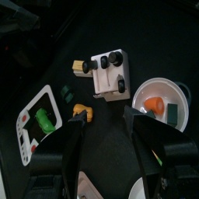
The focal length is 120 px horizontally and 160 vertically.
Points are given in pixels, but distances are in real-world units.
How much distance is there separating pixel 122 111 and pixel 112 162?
0.347 ft

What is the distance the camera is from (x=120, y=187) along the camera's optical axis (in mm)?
295

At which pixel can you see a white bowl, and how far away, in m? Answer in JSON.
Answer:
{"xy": [152, 88], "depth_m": 0.304}

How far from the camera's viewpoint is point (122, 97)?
1.117 feet

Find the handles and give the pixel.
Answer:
(116, 58)

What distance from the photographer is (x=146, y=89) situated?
303 millimetres

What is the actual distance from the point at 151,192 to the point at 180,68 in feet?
0.985

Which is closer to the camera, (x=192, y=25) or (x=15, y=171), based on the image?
(x=192, y=25)

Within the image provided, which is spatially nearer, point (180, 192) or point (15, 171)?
point (180, 192)

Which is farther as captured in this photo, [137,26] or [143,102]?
[137,26]

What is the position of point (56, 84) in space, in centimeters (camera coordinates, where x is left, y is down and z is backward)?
(16.7, -4.3, -47.3)

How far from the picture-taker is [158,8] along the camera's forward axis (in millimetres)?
396

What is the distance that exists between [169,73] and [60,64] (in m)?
0.390

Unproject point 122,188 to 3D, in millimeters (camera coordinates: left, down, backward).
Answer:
(-56, 160, -292)

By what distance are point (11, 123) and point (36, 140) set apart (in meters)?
0.184

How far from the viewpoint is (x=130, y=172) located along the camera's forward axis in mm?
296

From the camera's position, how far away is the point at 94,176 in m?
0.325

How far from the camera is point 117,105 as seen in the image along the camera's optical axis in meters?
0.357

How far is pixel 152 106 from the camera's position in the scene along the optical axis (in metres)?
0.298
